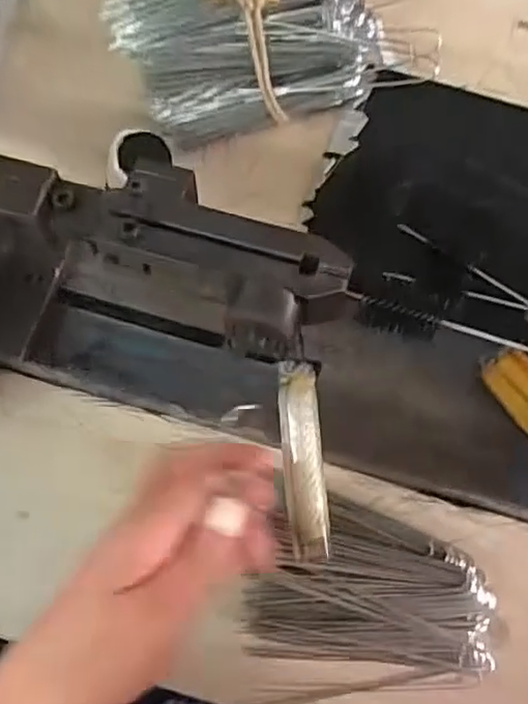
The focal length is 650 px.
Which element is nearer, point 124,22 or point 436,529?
point 436,529

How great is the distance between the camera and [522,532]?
0.403m

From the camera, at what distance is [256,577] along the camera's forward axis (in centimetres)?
37.5

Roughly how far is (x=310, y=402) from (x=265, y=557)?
0.091 metres

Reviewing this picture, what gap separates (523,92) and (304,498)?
15.67 inches

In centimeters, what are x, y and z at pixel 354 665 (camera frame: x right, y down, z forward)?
(5.6, 19.4, 38.3)

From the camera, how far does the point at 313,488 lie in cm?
29.5

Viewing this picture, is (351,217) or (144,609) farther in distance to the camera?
(351,217)

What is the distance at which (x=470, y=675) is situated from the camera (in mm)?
374

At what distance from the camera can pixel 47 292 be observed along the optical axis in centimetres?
42.0

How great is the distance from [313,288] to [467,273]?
0.662 ft

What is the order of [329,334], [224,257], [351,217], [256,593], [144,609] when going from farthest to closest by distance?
[351,217] → [329,334] → [256,593] → [224,257] → [144,609]

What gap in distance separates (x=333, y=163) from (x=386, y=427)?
21.2cm

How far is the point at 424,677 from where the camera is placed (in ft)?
1.252

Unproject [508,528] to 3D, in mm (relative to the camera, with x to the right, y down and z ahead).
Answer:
(159, 115, 405)

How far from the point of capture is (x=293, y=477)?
29.5 centimetres

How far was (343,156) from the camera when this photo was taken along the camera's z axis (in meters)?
0.498

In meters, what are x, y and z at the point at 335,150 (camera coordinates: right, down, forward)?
(0.055, -0.150, 0.505)

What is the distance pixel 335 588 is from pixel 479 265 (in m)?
0.242

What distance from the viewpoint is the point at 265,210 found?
1.620 feet

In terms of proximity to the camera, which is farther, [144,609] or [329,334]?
[329,334]

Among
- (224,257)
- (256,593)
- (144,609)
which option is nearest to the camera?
(144,609)

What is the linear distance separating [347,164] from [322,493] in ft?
0.941
